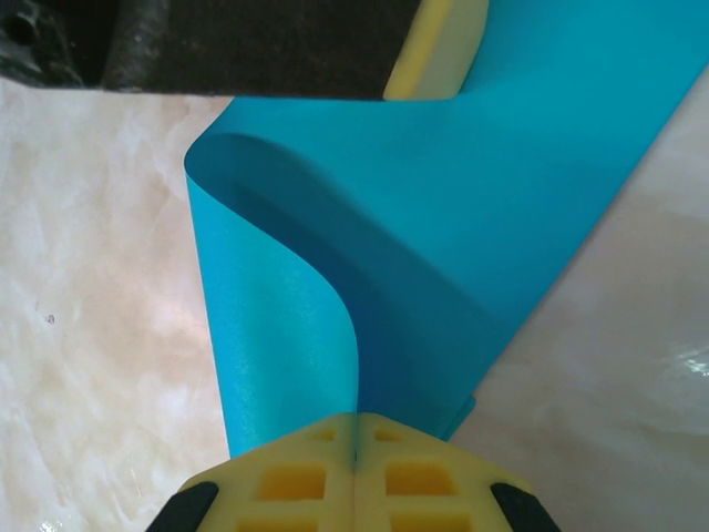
I need to know which of the point at column 513, row 212 and the point at column 257, row 498 is farther from the camera.
the point at column 513, row 212
I need to know which of the point at column 207, row 262 and the point at column 334, row 517 is farther from the camera.
the point at column 207, row 262
I need to know which of the point at column 1, row 444 and the point at column 484, row 457 is farther from the camera.
the point at column 1, row 444
